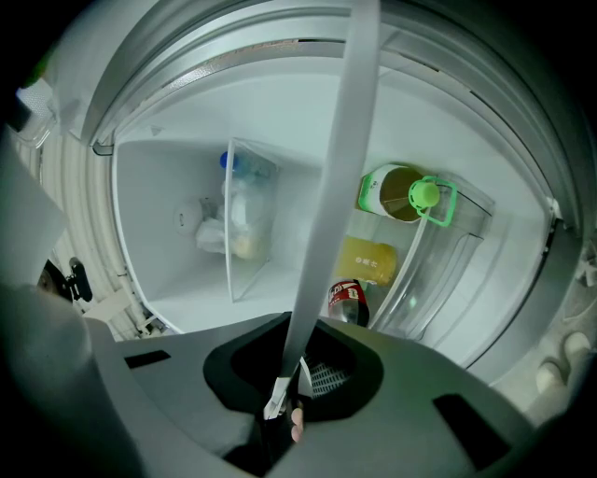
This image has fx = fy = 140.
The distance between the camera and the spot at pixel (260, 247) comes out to 0.510 m.
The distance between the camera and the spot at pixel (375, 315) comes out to 0.281 m.
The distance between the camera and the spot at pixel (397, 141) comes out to 0.135 m.
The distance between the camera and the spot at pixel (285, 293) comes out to 0.446 m.
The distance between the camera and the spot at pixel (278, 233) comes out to 0.571 m.
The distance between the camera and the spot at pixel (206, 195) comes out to 0.431 m.
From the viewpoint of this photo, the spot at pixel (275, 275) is 0.525 m away.
